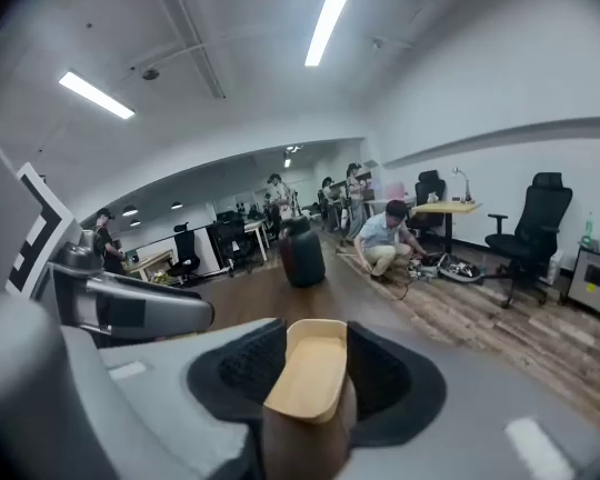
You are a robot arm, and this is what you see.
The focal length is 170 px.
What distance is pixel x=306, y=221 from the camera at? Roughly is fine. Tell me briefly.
Pixel x=306, y=221 lies at roughly 20in from the camera.
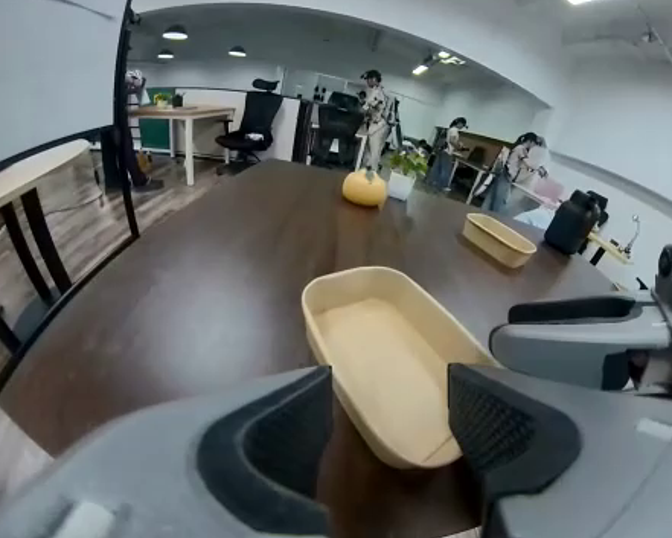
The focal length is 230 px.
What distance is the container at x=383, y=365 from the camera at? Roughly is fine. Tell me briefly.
The container at x=383, y=365 lies at roughly 8in from the camera.
